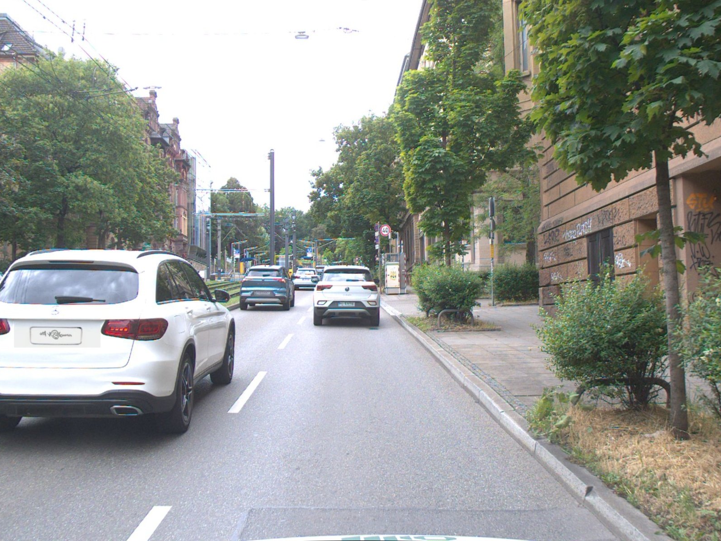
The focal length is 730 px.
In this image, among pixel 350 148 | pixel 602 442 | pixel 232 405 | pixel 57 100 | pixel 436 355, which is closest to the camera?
pixel 602 442

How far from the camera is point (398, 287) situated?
3774 cm

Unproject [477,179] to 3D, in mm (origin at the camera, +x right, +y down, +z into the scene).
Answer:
(2822, -2102, 17567)

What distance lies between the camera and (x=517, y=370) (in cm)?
962

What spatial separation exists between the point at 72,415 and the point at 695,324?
421 centimetres

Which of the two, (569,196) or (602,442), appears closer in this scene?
(602,442)

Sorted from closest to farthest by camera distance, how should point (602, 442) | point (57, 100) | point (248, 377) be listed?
point (602, 442) < point (248, 377) < point (57, 100)

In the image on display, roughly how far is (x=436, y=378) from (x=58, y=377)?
6.00 meters

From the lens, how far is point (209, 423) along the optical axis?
7164mm

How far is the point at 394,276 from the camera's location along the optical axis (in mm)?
37780

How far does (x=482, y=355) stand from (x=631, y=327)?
18.7 ft

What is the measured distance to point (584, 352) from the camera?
19.3 feet

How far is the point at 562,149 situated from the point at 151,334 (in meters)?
3.41

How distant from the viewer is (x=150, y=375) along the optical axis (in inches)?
218

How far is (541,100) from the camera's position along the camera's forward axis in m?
6.44

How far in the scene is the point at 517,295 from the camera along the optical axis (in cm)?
2449

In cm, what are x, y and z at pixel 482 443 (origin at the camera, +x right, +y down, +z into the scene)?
(109, 147, 649)

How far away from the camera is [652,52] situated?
4.47m

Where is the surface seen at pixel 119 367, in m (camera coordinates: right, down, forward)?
(-1.77, 0.68, 5.33)

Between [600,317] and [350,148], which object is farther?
[350,148]

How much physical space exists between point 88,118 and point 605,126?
4147 centimetres

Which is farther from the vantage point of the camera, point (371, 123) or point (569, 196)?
point (371, 123)

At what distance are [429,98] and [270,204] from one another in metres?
33.8
